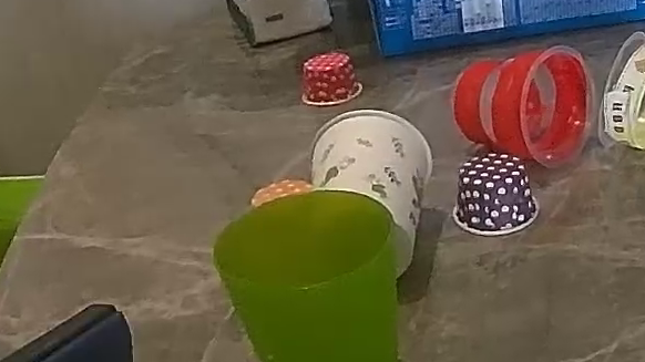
Prompt: In the real world, how wide is the dark dotted paper cup at pixel (x=493, y=202) (inches)?
Response: 1.7

Prompt: Give me the direct distance from the white paper cup at pixel (x=370, y=152) to the green cup at pixel (x=334, y=331). Measure in inches.
Response: 5.6

